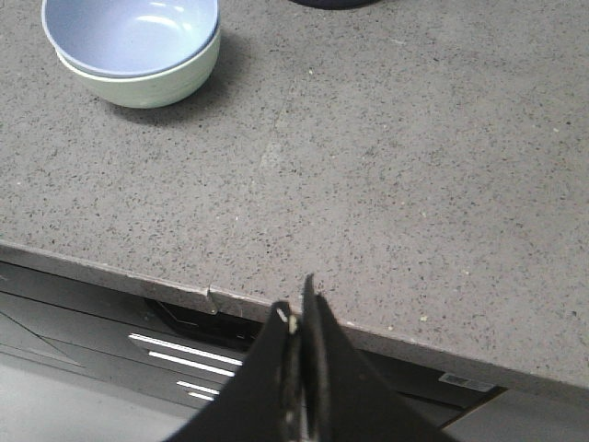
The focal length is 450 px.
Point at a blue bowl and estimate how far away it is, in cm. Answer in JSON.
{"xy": [115, 39], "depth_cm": 41.2}
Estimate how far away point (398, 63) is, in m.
0.42
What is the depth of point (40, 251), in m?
0.32
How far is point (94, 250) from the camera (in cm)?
32.1
